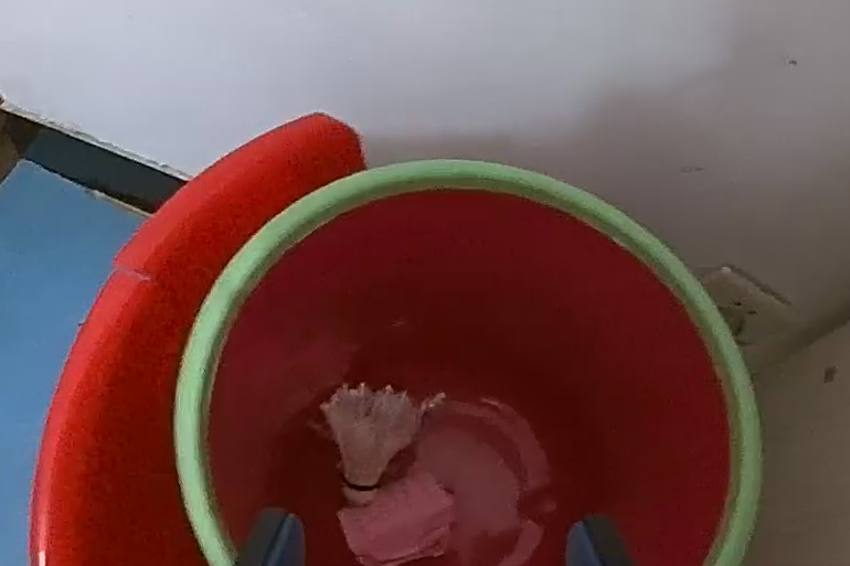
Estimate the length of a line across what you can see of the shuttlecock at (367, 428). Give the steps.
Physical size ≈ 6.1 cm
Endpoints: (328, 399), (400, 452)
Size in the image = √((400 - 328)² + (452 - 399)²) = 89 px
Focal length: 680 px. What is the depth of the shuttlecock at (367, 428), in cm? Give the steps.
Distance from the camera = focal length × physical size / size in the image = 680 × 6.1 / 89 = 46.6 cm
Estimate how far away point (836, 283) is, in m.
0.40
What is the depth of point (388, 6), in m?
0.37
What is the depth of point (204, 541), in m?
0.26
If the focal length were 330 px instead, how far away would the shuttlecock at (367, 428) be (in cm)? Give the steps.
Distance from the camera = focal length × physical size / size in the image = 330 × 6.1 / 89 = 22.6 cm
